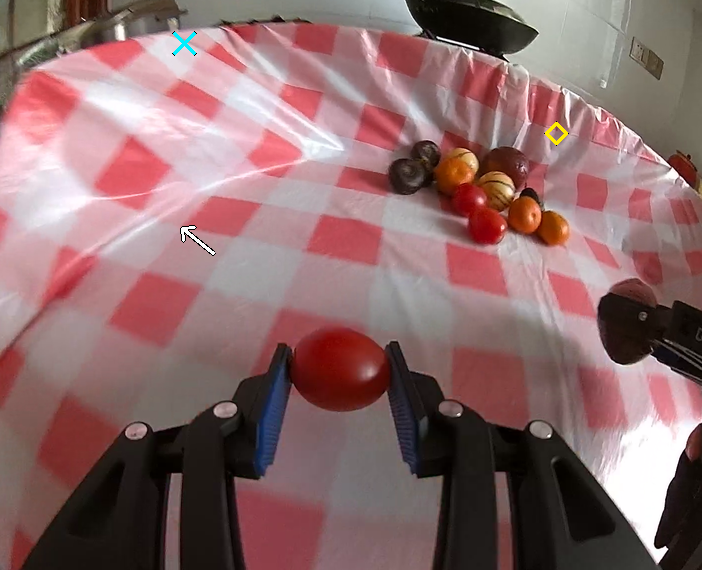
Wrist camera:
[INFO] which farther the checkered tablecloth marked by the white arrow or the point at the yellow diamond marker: The point at the yellow diamond marker
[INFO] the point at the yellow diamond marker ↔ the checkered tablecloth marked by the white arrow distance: 46.8 centimetres
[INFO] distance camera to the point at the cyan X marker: 22.6 centimetres
